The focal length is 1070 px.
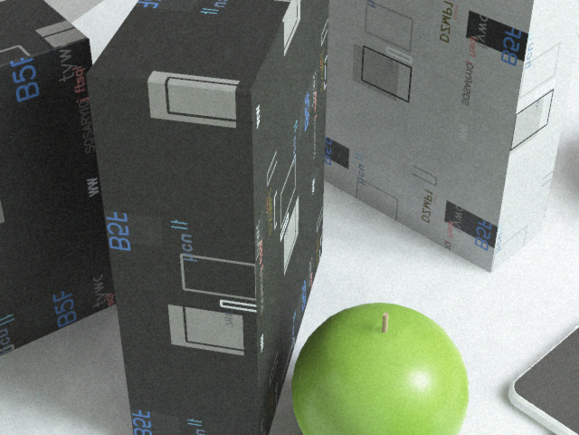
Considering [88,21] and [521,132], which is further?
[88,21]

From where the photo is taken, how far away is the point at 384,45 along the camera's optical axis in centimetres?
59.7

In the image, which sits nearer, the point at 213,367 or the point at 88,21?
the point at 213,367

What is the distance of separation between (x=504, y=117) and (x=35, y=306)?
0.266 metres

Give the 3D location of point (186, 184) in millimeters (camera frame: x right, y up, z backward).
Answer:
(-40, 13, -414)

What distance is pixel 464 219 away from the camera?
61.5 cm

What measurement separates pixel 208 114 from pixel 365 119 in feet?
0.841

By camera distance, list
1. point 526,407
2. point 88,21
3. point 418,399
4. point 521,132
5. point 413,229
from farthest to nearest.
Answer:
point 88,21 → point 413,229 → point 521,132 → point 526,407 → point 418,399

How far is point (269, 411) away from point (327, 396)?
0.193ft

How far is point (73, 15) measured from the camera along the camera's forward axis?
2348 mm

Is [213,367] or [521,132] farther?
[521,132]

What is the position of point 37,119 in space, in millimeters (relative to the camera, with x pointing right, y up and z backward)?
(-119, 46, -504)

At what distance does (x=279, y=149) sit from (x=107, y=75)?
89 mm

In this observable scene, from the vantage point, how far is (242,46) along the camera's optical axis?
1.338ft

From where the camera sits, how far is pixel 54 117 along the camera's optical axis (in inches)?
20.04

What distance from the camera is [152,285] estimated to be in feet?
1.483

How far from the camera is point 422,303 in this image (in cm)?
60.1

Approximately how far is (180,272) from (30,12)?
6.44 inches

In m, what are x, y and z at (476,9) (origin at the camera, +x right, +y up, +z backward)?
(0.094, 0.105, -0.540)

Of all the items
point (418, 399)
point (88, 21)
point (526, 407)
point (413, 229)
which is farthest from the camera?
point (88, 21)

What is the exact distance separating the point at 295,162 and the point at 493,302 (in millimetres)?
171

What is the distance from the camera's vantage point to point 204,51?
40.5 centimetres

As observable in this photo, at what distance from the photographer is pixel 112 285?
0.590m
